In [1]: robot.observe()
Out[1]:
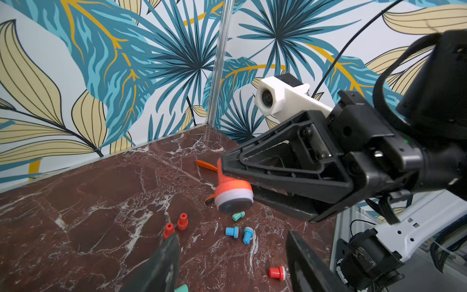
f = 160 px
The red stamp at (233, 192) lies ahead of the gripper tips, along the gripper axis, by 0.016m.
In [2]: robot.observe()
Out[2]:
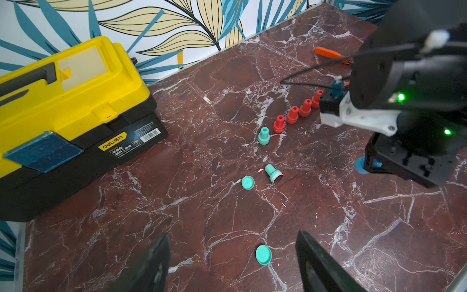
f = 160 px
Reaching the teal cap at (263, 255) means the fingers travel 0.051m right, 0.196m down and 0.108m forward.
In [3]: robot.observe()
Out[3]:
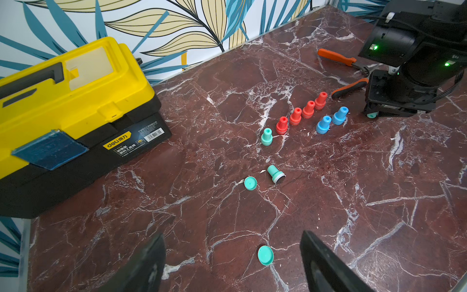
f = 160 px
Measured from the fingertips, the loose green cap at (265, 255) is 0.232m away.
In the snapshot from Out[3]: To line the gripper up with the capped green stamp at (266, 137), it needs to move 0.075m right.
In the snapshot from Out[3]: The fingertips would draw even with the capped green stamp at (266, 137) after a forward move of 0.271m.
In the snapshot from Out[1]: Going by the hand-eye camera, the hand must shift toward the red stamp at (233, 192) up.
